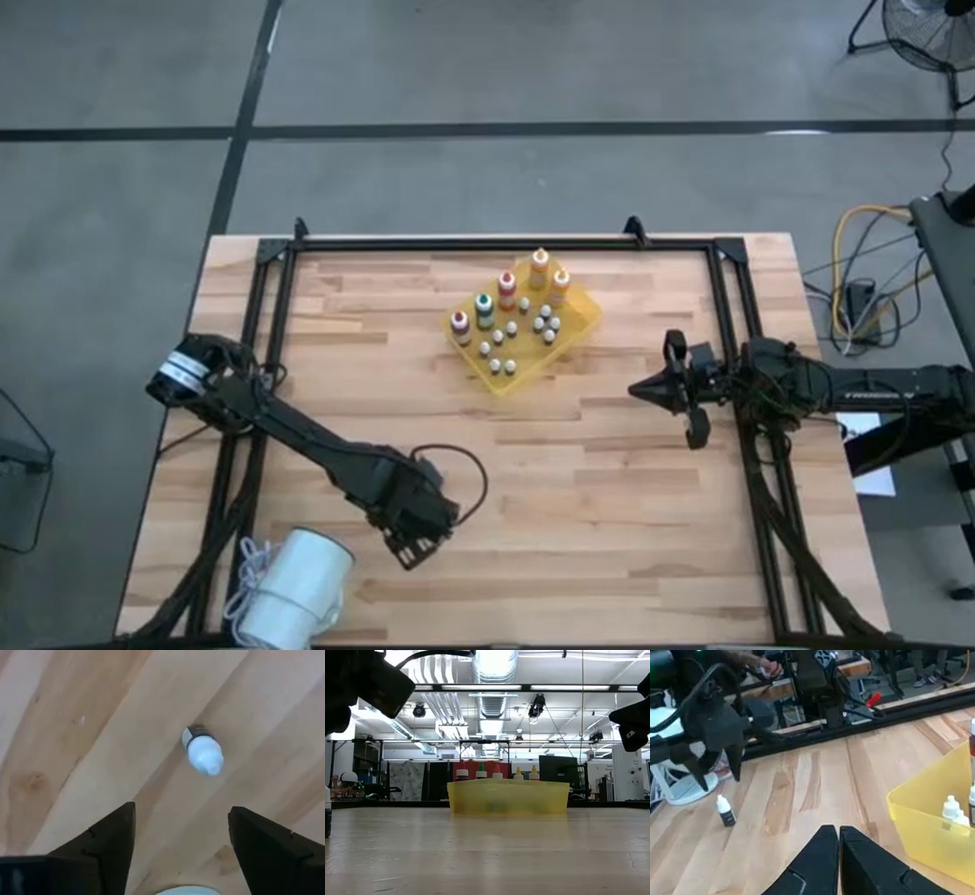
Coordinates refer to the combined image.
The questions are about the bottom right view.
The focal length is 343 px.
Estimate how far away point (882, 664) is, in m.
3.976
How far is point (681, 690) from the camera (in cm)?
41.5
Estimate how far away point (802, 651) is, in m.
0.641
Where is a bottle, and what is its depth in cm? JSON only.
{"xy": [725, 811], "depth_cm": 49.3}
